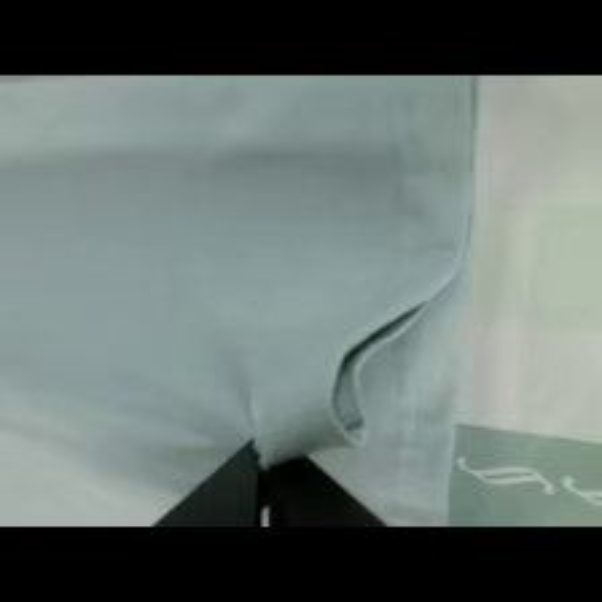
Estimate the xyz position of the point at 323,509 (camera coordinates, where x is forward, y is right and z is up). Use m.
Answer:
(0.139, 0.014, -0.039)

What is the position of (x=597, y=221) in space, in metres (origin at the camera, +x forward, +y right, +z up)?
(0.189, 0.103, 0.034)

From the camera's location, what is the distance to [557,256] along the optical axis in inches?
7.77

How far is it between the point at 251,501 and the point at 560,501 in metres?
0.143

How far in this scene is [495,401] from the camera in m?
0.226

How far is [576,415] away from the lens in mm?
215

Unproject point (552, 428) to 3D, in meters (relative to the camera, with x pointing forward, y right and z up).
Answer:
(0.221, 0.104, -0.034)

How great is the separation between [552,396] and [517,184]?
7.6 centimetres

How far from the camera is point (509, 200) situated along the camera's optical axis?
197mm

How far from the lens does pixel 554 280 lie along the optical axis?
20.1cm

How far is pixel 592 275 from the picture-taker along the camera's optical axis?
0.640 ft

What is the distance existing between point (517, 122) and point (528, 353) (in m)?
0.077

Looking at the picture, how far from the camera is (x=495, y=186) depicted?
0.649ft

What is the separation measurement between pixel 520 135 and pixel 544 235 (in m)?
0.032

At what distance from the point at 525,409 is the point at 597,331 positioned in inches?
1.51

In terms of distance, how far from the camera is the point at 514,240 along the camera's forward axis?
20.1 centimetres

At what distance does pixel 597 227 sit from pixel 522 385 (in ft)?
0.198

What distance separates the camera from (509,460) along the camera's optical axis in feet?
0.764
